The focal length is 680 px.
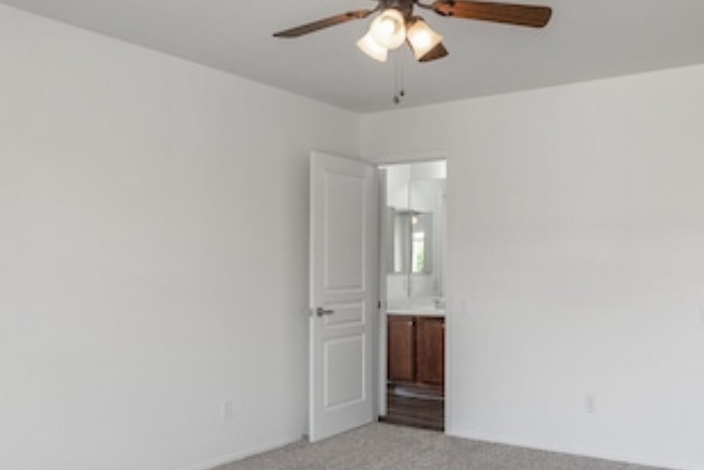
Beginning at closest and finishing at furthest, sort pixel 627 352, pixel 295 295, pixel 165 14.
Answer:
pixel 165 14
pixel 627 352
pixel 295 295

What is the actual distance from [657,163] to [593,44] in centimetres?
97

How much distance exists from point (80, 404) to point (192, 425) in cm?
74

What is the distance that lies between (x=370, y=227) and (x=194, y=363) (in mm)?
1837

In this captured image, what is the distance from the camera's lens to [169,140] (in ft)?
13.8

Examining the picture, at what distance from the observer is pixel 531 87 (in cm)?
459

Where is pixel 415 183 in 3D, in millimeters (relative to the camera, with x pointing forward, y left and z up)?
(7840, -774, 589)

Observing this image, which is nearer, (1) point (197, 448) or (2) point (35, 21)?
(2) point (35, 21)

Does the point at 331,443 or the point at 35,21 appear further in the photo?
the point at 331,443

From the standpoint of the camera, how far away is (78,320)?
3733 mm

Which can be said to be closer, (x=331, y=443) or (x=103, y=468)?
(x=103, y=468)

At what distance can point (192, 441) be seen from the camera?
426 cm

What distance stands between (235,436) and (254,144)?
6.31 ft

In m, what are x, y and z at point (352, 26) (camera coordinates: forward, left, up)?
(3.49, -0.02, 1.05)

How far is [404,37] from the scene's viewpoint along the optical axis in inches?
95.6

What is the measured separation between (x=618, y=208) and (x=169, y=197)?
9.16 feet

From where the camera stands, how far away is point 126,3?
338 centimetres

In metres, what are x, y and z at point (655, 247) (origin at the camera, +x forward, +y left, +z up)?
(4.08, -1.93, -0.08)

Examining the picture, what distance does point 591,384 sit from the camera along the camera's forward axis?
4.29m

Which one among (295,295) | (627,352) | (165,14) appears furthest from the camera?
(295,295)

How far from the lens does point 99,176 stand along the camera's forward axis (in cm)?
385

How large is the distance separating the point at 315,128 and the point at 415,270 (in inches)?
121

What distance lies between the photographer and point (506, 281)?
4.73 m
